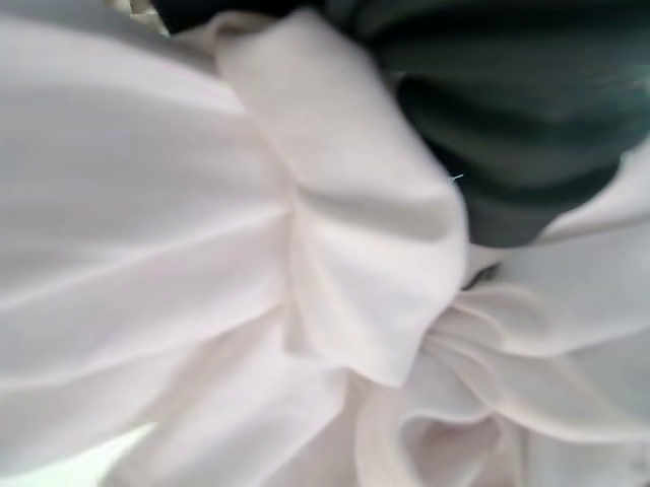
Is the spot at pixel <188, 403> less than 50 millimetres out from the lens?
A) No B) Yes
Answer: A
In this picture, how far from the camera is the spot at pixel <88, 32>?
A) 149 millimetres B) 64 millimetres C) 98 millimetres D) 42 millimetres
Answer: B
Between the spot at pixel <56, 384> and the spot at pixel <112, 321>, how far is it (mm)?
Answer: 25 millimetres
does the spot at pixel <252, 176> sit further than 200 millimetres away from the lens
A) Yes B) No
Answer: B
For this image, determine the depth of the spot at pixel <410, 179>.
A) 70 millimetres B) 39 millimetres
Answer: A
Where along the depth axis is the spot at pixel <112, 321>, counting from the camera?
A) 133 millimetres B) 86 millimetres
Answer: B
